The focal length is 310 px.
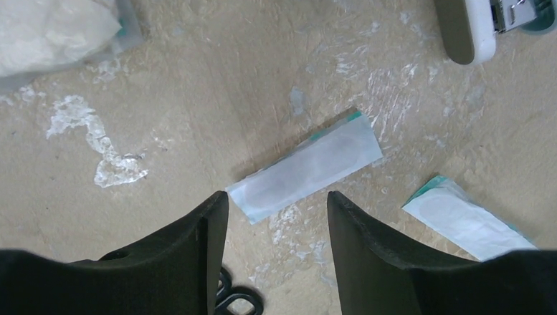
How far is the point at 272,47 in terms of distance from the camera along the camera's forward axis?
0.16 meters

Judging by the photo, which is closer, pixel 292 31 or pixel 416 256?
pixel 416 256

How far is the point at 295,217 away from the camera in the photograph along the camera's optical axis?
0.20 metres

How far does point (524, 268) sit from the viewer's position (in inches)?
1.32

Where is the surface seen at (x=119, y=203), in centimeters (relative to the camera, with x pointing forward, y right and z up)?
(19.1, -9.8, -2.9)

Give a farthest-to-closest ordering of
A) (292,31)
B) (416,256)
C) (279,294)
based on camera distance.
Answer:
(279,294), (292,31), (416,256)

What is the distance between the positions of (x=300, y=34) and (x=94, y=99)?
0.12 meters

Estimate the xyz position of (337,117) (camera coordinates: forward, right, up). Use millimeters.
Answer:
(173, 33, 22)

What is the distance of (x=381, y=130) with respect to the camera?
17.6cm

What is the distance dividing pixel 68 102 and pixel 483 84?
226 mm

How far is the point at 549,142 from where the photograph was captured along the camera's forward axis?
179 mm

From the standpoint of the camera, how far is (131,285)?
0.05 metres

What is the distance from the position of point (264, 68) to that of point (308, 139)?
45 millimetres

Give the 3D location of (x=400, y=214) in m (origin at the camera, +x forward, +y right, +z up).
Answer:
(0.195, 0.077, -0.036)

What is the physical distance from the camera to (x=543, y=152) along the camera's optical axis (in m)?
0.18

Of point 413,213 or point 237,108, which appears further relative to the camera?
point 413,213

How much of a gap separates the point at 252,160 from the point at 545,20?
0.501 ft

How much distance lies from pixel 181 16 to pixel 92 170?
103mm

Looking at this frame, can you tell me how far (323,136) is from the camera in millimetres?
169

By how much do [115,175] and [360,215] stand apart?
0.15 metres

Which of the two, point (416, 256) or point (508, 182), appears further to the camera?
point (508, 182)

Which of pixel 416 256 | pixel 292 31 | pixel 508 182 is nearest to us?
pixel 416 256

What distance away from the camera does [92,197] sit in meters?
0.19
